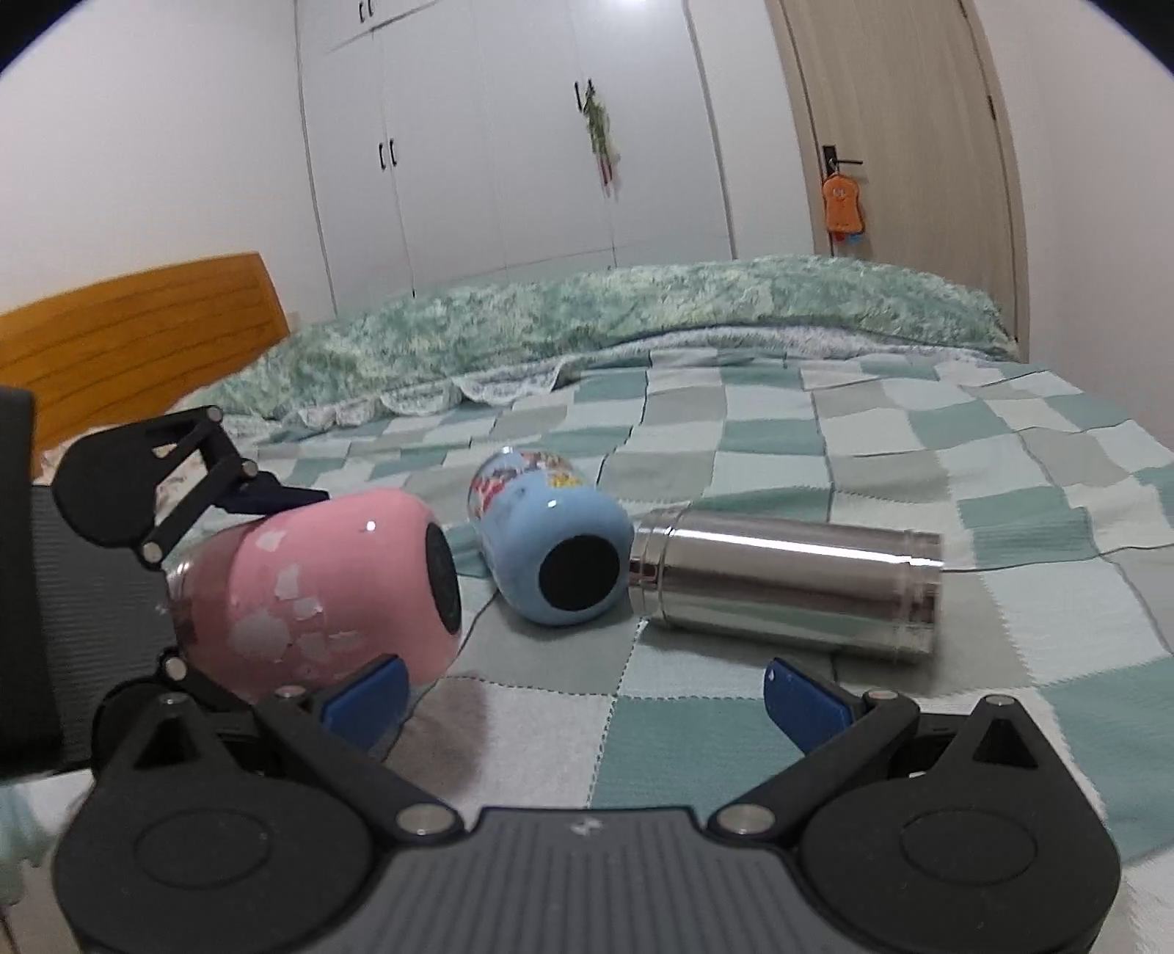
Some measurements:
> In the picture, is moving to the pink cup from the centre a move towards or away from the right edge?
Away from
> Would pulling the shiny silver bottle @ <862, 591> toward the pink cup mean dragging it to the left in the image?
Yes
